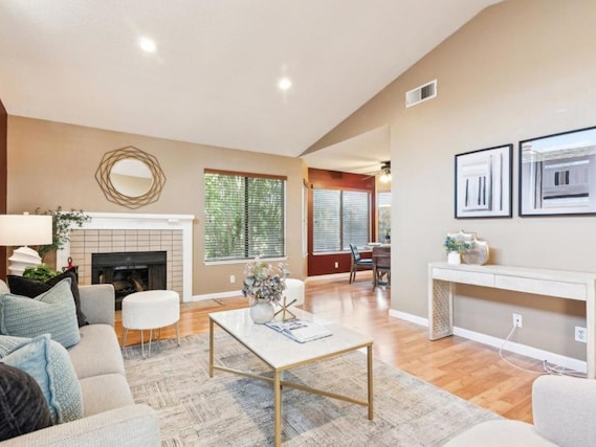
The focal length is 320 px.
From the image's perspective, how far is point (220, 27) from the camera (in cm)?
295

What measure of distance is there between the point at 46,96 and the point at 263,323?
3594 millimetres

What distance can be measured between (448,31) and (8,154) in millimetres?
5177

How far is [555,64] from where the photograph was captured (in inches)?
107

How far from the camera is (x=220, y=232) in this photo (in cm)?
525

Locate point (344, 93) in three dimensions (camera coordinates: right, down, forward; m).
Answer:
(0.60, -1.71, 4.26)

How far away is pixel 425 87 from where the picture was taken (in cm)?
372

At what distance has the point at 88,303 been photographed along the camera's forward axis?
7.77 ft

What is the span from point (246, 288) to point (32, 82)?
3.28 metres

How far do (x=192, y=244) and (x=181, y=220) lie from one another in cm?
41

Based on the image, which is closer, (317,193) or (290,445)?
(290,445)

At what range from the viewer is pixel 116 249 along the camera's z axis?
435 centimetres

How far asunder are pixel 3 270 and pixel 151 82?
270 centimetres

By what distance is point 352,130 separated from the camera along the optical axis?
4.71m

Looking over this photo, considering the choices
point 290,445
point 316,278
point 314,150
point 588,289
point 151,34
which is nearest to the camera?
point 290,445

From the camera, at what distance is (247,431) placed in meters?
1.80

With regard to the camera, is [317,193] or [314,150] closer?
[314,150]

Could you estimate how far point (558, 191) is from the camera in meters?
2.70

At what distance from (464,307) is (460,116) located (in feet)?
6.54

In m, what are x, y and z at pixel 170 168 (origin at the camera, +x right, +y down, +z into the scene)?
(-1.91, -0.83, 4.75)

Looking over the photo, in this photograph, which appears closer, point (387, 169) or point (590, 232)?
point (590, 232)

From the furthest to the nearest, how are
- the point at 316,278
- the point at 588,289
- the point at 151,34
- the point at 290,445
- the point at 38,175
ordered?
1. the point at 316,278
2. the point at 38,175
3. the point at 151,34
4. the point at 588,289
5. the point at 290,445

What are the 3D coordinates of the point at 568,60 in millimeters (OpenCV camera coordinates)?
(2183, -1323, 2659)
